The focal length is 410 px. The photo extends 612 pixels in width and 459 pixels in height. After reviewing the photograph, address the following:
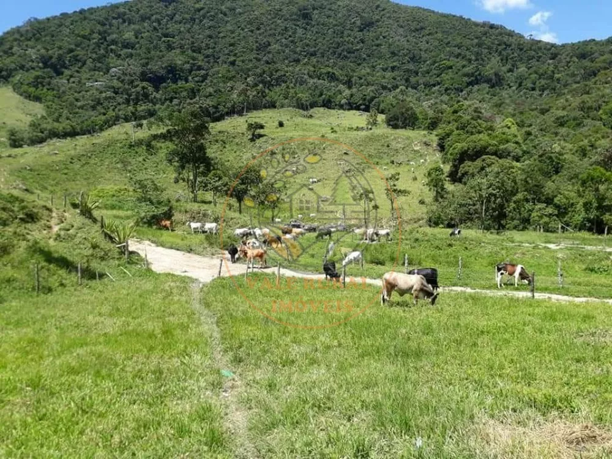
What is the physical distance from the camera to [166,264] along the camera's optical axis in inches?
1014

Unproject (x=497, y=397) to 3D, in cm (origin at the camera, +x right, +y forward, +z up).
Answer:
(311, 672, -272)

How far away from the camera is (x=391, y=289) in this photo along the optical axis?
48.7ft

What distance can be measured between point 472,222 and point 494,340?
47748 mm

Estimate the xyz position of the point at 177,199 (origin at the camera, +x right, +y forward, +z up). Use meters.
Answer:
(-16.66, 53.88, 3.94)

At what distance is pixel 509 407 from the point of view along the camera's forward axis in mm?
6352

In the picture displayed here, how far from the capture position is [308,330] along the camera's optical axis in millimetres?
11469

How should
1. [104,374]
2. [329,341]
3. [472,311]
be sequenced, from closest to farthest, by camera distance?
1. [104,374]
2. [329,341]
3. [472,311]

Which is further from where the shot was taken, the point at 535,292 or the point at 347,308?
the point at 535,292

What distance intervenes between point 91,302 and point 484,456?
14.5 metres

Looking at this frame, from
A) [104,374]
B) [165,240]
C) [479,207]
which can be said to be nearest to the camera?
[104,374]

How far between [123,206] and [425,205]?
4152cm

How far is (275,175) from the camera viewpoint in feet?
33.6

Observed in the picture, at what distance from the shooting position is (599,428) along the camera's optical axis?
18.6 feet

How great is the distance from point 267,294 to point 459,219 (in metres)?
43.1

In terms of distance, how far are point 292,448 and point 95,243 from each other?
20831 mm

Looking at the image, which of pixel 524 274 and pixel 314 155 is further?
pixel 524 274

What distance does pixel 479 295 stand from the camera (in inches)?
674

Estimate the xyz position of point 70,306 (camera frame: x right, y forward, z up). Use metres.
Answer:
(-8.40, 14.81, -2.74)

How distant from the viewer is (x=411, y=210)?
60875 mm

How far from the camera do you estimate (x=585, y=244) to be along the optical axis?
3853cm

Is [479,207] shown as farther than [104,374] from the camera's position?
Yes

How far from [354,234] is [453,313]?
4.43 meters
